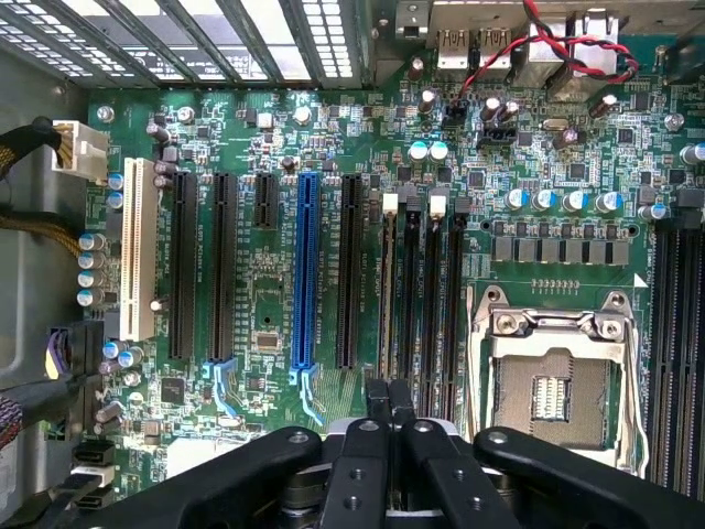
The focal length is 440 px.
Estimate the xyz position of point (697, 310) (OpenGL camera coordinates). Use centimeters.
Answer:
(15.6, -1.8, -19.3)

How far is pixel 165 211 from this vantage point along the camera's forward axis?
21.3 cm

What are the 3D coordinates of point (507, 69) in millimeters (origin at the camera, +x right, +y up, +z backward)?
(67, 86, -186)

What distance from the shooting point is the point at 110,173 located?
215mm

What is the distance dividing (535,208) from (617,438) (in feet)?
0.362

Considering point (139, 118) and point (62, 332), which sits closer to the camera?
point (62, 332)

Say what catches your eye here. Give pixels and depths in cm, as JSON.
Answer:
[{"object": "ram", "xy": [389, 285], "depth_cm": 20.2}, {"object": "open silver processor socket", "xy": [551, 387], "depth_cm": 19.8}]

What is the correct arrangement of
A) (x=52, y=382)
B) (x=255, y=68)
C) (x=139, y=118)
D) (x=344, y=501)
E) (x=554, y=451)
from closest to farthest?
(x=344, y=501) → (x=554, y=451) → (x=52, y=382) → (x=255, y=68) → (x=139, y=118)

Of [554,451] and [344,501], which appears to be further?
[554,451]

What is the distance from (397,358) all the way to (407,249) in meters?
0.051

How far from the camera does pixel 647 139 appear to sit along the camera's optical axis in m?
0.196

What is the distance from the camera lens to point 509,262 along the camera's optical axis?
0.201 metres

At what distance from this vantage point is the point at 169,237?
0.700 ft

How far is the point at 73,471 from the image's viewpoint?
21.2cm

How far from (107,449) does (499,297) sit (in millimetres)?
205

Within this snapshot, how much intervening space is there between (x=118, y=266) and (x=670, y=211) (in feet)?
0.864

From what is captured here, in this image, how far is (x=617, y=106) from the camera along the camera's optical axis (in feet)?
0.644

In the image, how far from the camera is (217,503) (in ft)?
0.268
